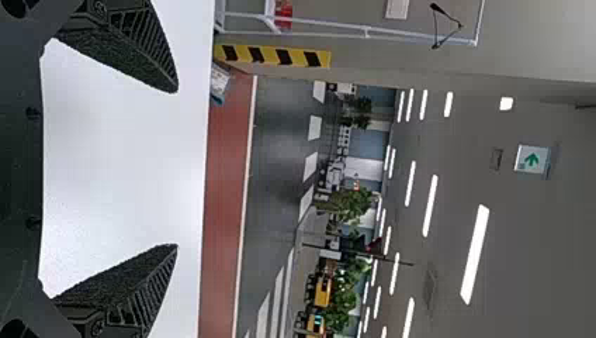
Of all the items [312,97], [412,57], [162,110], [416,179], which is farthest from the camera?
[416,179]

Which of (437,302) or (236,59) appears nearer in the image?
(236,59)

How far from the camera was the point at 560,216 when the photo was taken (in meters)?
2.377

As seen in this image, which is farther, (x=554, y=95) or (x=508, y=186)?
(x=508, y=186)

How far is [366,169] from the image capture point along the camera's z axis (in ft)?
42.369

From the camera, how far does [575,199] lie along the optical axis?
224.9 cm

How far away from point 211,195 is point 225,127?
573 millimetres

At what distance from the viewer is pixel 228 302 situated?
316.8 cm

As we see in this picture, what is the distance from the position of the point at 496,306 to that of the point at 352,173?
33.122 feet

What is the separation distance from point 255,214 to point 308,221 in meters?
4.266

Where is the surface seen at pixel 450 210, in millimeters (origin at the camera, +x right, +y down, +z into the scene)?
(2484, 697, 4940)

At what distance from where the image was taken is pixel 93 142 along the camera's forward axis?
0.888 feet

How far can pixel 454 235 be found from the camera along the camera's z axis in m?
4.595

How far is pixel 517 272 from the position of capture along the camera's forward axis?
9.243 ft

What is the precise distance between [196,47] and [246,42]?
67.82 inches

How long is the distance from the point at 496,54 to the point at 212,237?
2446 mm

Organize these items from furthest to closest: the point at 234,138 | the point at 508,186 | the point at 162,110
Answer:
the point at 508,186
the point at 234,138
the point at 162,110

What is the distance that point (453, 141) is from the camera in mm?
5293

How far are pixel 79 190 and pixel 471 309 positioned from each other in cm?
440.2

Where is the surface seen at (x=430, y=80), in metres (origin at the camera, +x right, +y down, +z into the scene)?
(0.914, -0.597, 2.089)

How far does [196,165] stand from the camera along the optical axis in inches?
17.65

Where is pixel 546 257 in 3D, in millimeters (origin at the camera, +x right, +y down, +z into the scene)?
(2038, 734, 2477)
